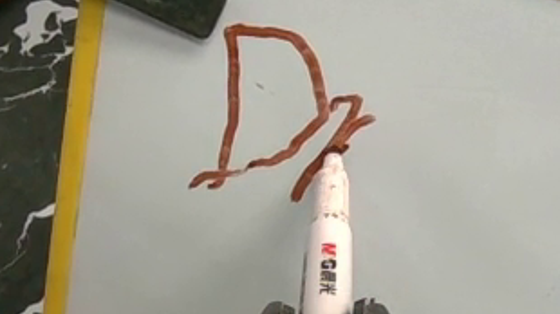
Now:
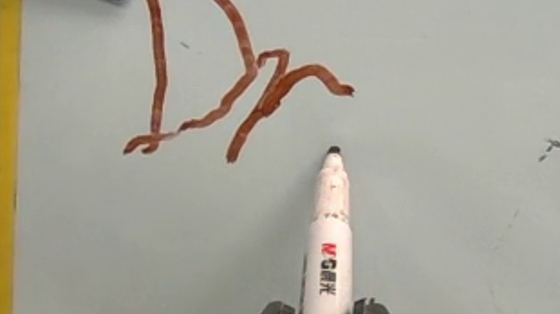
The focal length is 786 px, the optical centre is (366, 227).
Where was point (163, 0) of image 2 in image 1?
[242, 42]
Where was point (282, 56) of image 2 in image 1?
[355, 102]
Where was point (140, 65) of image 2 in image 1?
[213, 103]
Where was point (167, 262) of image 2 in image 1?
[223, 297]
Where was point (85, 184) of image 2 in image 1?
[148, 218]
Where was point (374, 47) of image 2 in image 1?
[447, 97]
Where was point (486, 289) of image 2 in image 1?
out of view
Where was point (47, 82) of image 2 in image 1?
[119, 116]
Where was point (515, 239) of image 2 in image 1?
out of view
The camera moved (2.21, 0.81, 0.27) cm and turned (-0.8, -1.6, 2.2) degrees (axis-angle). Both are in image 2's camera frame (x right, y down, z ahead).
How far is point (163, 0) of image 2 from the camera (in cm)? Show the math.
Match in image 1: (242, 42)
Lens distortion: small
With the camera's turn undone = (242, 42) rotated by (0.8, 1.6, -2.2) degrees = (257, 36)
Parallax in x = 257 - 163 = 94 px
Pixels from centre = 257 - 366 = -109 px
Depth = (focal length × move right - pixels from centre × move ahead) / parallax = (786 × 2.21 - (-109) × 0.27) / 94 = (1737.06 - (-29.43)) / 94 = 1766.49 / 94 = 18.8 cm
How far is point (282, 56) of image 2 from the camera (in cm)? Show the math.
Match in image 1: (355, 102)
Lens distortion: small
With the camera's turn undone = (355, 102) rotated by (0.8, 1.6, -2.2) degrees = (372, 91)
Parallax in x = 372 - 282 = 90 px
Pixels from centre = 372 - 366 = 6 px
Depth = (focal length × move right - pixels from centre × move ahead) / parallax = (786 × 2.21 - 6 × 0.27) / 90 = (1737.06 - 1.62) / 90 = 1735.44 / 90 = 19.3 cm
